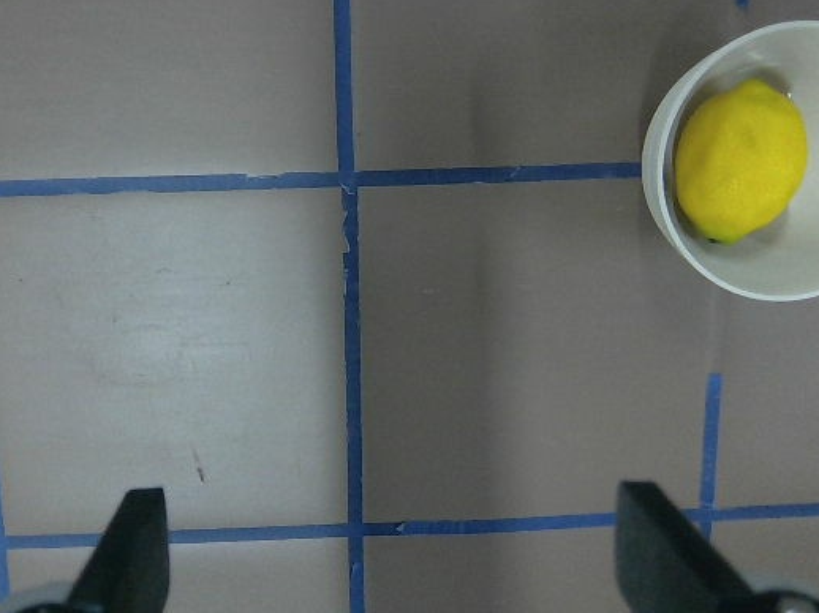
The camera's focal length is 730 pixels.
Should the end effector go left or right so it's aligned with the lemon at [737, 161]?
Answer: Right
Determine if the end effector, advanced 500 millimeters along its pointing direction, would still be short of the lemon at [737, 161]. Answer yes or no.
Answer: No
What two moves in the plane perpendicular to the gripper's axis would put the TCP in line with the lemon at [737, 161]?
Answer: 212 millimeters to the right; 71 millimeters up
